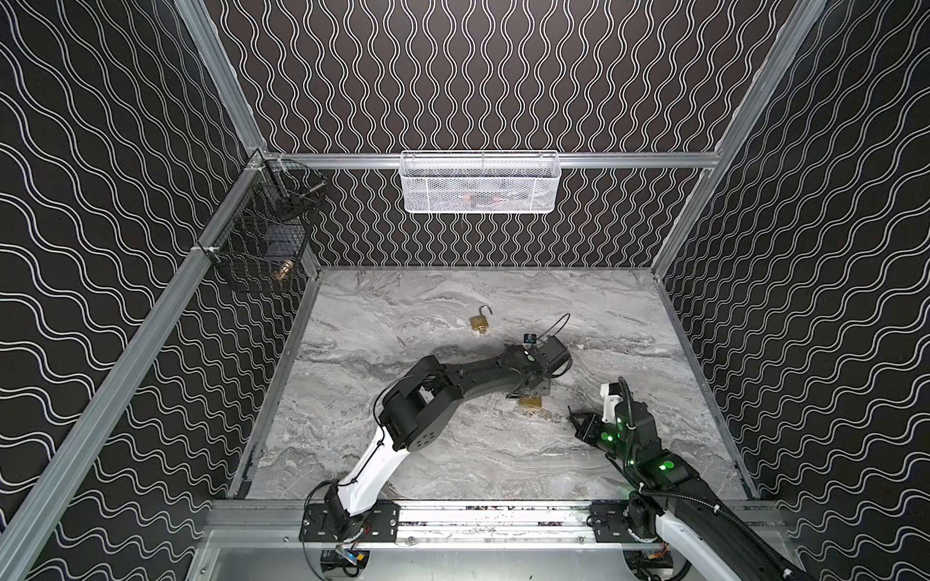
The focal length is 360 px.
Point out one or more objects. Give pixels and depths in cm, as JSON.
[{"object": "small brass padlock", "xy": [479, 324], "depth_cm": 106.9}, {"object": "aluminium base rail", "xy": [498, 526], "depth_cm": 76.5}]
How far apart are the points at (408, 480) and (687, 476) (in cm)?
55.7
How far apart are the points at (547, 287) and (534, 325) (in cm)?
16.1
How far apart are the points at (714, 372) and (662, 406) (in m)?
0.20
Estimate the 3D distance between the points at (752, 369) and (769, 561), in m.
0.50
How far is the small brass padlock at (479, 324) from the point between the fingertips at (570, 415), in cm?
36.0
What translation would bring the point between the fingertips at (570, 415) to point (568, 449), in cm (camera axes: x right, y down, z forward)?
-0.4, 7.9, -0.2
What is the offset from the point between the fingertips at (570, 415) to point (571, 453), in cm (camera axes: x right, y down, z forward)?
-0.1, 8.7, -1.0
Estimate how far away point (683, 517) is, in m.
0.58
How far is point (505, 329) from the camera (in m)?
1.08
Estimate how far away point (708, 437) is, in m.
0.87
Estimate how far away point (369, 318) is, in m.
1.10
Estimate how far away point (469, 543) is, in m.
0.75
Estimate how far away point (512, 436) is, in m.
0.88
